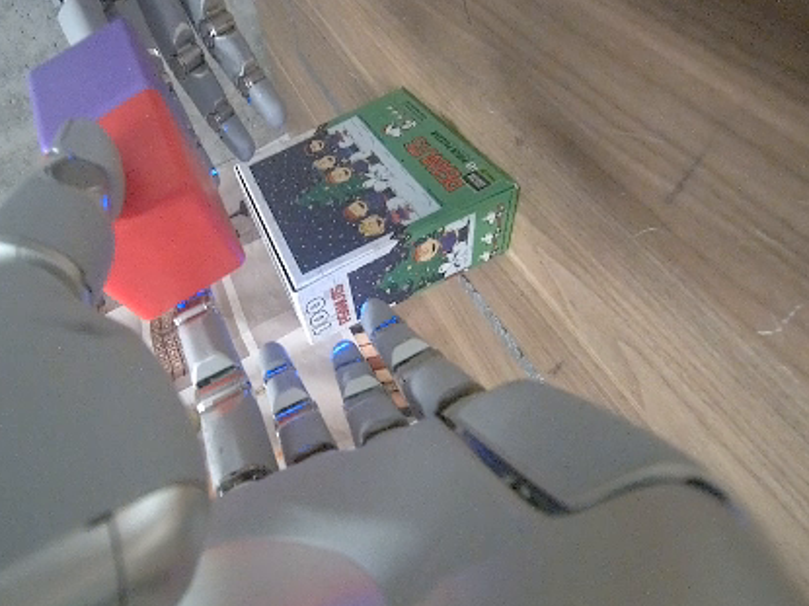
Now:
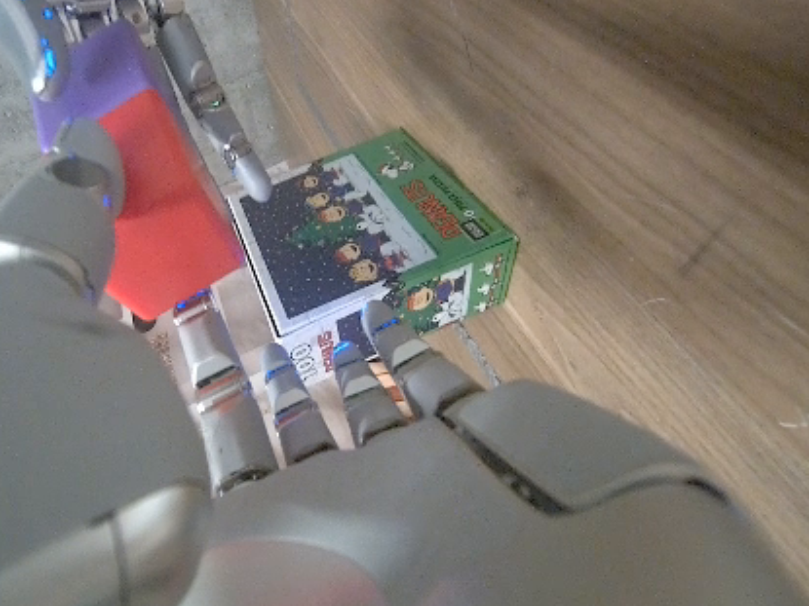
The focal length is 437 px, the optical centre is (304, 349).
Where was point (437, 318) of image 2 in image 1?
[443, 269]
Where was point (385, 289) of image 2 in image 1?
[392, 241]
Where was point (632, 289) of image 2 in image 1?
[624, 222]
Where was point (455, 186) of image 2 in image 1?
[456, 139]
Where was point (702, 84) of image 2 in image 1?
[681, 18]
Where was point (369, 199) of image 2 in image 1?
[374, 158]
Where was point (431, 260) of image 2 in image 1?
[436, 211]
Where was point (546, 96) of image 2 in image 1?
[540, 42]
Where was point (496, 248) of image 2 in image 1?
[496, 197]
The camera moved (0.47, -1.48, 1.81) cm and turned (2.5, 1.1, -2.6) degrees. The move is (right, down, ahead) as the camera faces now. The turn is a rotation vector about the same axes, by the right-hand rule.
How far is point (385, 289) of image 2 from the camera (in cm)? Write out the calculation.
Same point in image 1: (392, 241)
Lens distortion: small, but non-square pixels can throw off triangulation
Depth: about 25.2 cm
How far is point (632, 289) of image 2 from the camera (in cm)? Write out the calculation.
Same point in image 1: (624, 222)
Lens distortion: small, but non-square pixels can throw off triangulation
Depth: about 19.2 cm
